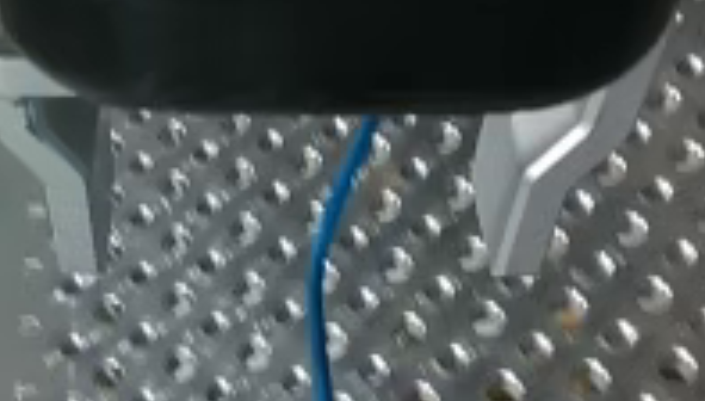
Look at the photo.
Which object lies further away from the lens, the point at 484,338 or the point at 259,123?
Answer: The point at 259,123 is farther.
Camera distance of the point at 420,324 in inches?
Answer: Approximately 11.4 in.
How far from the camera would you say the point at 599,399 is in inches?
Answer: I'd estimate 10.6 in.
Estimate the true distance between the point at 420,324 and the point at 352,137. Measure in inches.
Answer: It comes to 2.4 in.
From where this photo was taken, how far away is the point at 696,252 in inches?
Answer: The depth is 11.4 in.
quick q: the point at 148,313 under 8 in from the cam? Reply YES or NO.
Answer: NO.
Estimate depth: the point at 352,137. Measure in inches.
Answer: Depth: 12.6 in.
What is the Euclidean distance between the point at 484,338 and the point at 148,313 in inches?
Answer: About 3.6 in apart.
